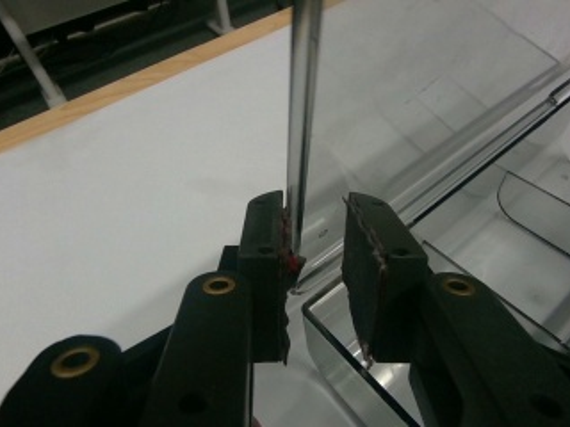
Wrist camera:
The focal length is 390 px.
In camera coordinates, pixel [435, 269] has a depth of 17.3 cm.
The distance between the lens and pixel [0, 171] is 24.6 cm.
Relative to the camera, pixel [9, 283] is deeper than pixel [544, 303] by 2.9 cm.
Of pixel [125, 132] and pixel [561, 114], the one sitting further away is pixel [125, 132].
The picture puts pixel [358, 381] at a depth of 11.1 cm.
The actual distance between pixel [358, 381] and pixel [125, 132] is close to 22.6 cm.
